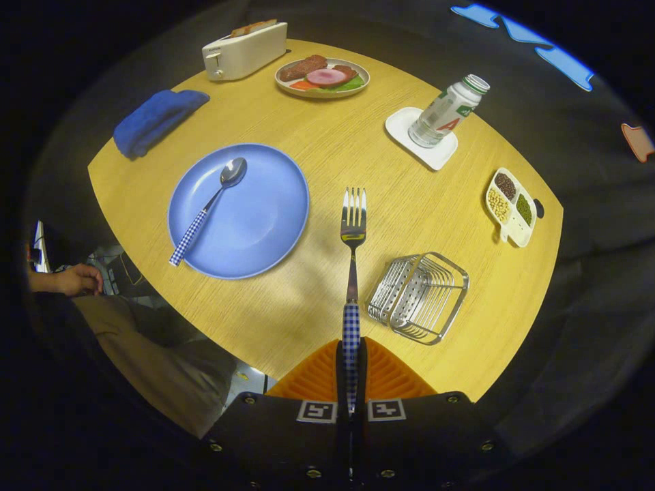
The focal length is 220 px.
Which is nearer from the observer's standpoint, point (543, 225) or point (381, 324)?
point (381, 324)

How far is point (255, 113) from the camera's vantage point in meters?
0.333

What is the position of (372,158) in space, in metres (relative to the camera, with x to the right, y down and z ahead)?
(0.069, -0.164, 0.337)

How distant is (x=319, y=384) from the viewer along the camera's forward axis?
3.33 inches

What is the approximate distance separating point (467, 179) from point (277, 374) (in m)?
0.507

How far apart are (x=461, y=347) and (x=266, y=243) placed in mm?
368

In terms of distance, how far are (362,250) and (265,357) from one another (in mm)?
224

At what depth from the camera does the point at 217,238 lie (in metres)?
0.287

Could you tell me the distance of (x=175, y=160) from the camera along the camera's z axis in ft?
0.998

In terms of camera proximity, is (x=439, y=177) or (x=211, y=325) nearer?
(x=211, y=325)

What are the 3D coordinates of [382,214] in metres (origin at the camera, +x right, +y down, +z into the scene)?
(0.080, -0.053, 0.321)

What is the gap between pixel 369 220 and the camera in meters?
0.318

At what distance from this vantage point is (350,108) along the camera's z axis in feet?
1.160

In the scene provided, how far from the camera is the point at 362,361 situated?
0.104 metres

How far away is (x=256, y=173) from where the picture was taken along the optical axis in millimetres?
306

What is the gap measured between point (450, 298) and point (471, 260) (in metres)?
0.087

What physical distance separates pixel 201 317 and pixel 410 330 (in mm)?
303

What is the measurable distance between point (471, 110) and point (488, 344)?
47.1 cm

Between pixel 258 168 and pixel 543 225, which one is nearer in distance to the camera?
pixel 258 168

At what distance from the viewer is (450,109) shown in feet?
0.777

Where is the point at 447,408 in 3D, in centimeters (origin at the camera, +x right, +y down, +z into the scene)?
(4.1, 6.7, 5.0)
